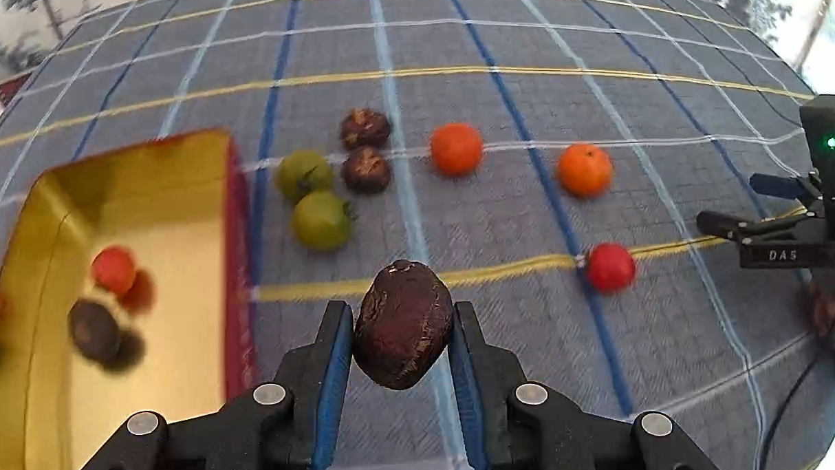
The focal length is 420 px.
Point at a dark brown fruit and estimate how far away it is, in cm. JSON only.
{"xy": [404, 322], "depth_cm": 10.6}
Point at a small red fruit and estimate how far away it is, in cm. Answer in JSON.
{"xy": [611, 266], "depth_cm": 22.7}
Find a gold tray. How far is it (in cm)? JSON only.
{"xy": [172, 198], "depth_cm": 28.7}
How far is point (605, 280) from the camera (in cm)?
22.8
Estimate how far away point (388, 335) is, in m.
0.11
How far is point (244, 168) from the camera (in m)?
0.31
